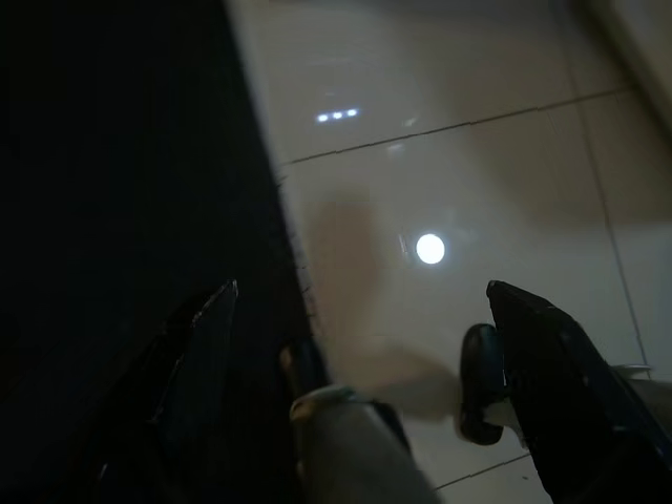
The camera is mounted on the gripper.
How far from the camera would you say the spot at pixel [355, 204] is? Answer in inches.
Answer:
26.4 in.
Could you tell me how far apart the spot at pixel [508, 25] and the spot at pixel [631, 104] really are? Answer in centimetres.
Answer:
28.9 cm.
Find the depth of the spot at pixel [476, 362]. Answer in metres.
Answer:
0.638 m.
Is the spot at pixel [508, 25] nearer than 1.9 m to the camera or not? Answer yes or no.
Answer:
Yes.
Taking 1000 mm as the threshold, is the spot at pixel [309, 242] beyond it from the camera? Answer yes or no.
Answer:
No.
